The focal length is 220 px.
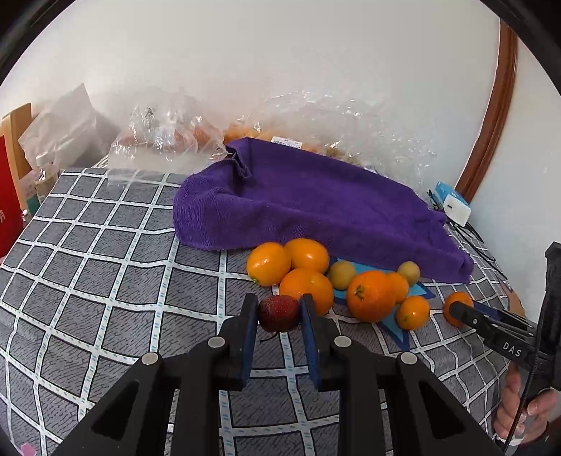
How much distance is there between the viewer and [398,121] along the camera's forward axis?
1.510 ft

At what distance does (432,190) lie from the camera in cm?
58.2

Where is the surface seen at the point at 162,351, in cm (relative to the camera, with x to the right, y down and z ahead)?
(-7.0, 7.2, 10.2)

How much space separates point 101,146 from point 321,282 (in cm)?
53.2

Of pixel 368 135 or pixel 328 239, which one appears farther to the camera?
pixel 368 135

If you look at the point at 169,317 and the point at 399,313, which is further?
the point at 399,313

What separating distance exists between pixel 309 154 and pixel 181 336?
325 millimetres

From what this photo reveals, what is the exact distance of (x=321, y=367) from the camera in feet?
0.216

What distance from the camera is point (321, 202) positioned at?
11.27 inches

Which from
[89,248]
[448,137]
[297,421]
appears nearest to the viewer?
[297,421]

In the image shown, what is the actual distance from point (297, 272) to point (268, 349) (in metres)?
0.057

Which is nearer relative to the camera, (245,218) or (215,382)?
(215,382)

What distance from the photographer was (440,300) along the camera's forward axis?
20.2cm

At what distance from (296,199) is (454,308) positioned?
0.746ft

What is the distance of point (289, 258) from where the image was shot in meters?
0.164

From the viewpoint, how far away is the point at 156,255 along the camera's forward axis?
158 mm

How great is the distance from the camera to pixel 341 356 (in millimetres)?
68

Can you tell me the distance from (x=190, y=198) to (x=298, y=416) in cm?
17.1

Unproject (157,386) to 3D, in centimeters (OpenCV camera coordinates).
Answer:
(-4.1, 5.1, 5.0)

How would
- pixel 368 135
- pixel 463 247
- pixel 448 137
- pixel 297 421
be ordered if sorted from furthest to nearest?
pixel 448 137
pixel 368 135
pixel 463 247
pixel 297 421

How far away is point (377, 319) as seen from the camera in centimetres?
14.7

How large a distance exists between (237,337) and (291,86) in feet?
1.589

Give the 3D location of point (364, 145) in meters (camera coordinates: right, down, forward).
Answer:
(0.180, -0.179, 0.428)
